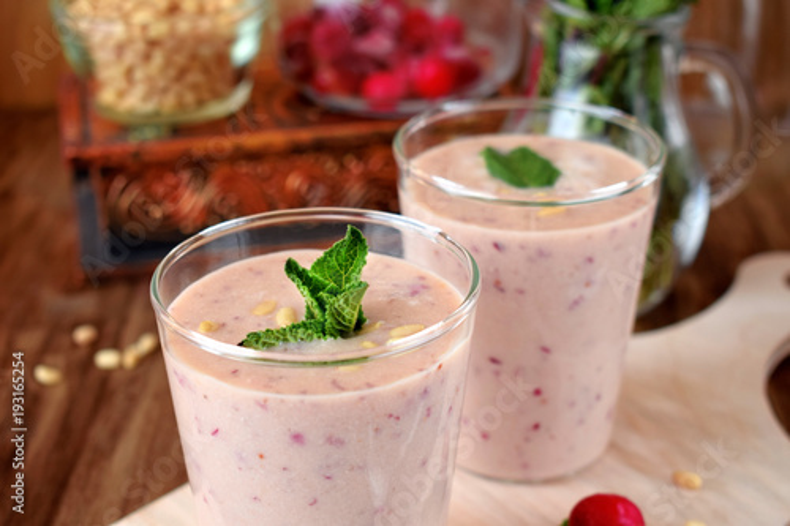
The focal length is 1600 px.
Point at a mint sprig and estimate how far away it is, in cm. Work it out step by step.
Pixel: (324, 296)
Edges: (261, 349), (367, 242)
Span in pixels = √((367 - 261)² + (349 - 242)²) = 151 px
Real span ≈ 3.8 cm
Distance = focal length · real span / span in pixels = 1600 · 3.8 / 151 = 40.3 cm
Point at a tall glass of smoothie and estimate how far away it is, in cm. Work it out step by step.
Pixel: (539, 267)
Edges: (526, 100), (552, 476)
Span in pixels = √((552 - 526)² + (476 - 100)²) = 377 px
Real span ≈ 11.3 cm
Distance = focal length · real span / span in pixels = 1600 · 11.3 / 377 = 48.0 cm
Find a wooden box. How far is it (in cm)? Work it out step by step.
Pixel: (214, 169)
Edges: (75, 188), (391, 144)
Span in pixels = √((391 - 75)² + (188 - 144)²) = 319 px
Real span ≈ 13.2 cm
Distance = focal length · real span / span in pixels = 1600 · 13.2 / 319 = 66.2 cm
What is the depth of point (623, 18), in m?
0.560
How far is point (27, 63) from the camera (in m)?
0.815
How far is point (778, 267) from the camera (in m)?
0.632
